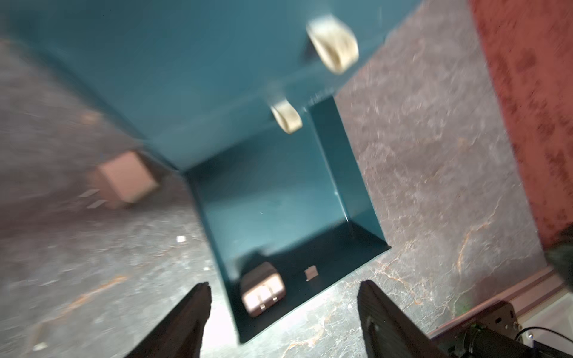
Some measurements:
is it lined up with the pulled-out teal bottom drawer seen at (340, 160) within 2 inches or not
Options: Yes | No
No

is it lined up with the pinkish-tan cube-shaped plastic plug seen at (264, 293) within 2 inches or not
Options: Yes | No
No

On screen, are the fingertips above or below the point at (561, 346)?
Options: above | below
above

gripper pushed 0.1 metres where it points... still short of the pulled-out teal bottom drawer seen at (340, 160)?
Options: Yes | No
Yes

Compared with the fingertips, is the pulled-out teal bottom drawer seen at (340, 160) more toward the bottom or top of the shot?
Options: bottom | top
top

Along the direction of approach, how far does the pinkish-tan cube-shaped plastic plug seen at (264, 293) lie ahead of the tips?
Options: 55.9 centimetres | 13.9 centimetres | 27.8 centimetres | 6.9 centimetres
6.9 centimetres

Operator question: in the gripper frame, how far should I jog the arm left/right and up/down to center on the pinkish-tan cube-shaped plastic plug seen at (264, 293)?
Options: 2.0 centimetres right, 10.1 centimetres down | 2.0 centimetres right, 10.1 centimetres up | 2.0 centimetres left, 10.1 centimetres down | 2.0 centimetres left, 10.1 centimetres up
2.0 centimetres left, 10.1 centimetres down

